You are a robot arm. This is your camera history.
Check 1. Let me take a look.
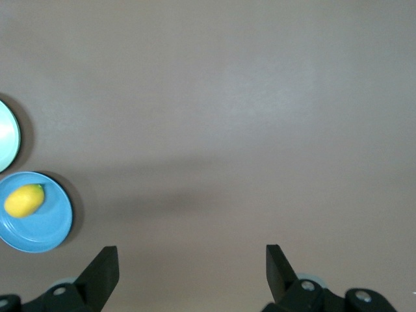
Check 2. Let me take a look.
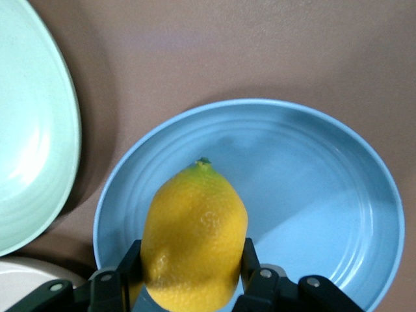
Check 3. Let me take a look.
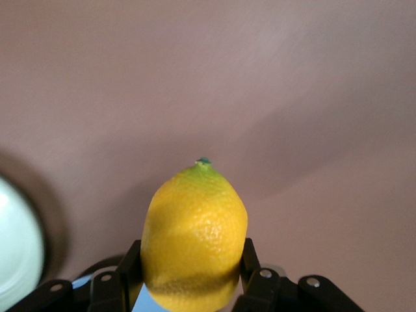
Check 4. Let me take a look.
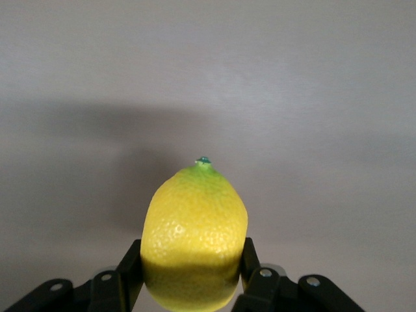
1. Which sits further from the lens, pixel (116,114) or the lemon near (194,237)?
pixel (116,114)
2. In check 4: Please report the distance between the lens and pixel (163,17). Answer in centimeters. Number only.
22.3
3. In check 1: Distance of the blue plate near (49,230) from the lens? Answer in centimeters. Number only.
61.1
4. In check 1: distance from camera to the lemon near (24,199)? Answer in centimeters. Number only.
56.4
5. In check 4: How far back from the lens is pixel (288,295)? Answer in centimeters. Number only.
10.5
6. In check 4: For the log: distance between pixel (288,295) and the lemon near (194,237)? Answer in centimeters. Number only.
4.7
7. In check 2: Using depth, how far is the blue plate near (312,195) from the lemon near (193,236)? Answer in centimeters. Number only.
9.2
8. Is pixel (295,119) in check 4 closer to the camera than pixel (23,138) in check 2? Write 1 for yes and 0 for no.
0
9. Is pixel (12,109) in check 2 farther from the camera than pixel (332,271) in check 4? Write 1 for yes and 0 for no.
0
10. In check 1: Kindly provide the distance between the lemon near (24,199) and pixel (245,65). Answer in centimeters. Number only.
57.9
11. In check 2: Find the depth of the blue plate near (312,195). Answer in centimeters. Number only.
17.0
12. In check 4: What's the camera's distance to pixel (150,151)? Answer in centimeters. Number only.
24.5
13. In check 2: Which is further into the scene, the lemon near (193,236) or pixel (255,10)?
pixel (255,10)
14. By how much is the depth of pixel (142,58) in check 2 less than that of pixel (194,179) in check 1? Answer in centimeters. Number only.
43.2
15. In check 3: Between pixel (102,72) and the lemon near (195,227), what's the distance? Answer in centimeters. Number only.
20.6
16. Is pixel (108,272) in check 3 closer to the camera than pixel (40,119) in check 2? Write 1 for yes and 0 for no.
1
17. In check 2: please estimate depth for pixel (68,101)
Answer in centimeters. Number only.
14.8
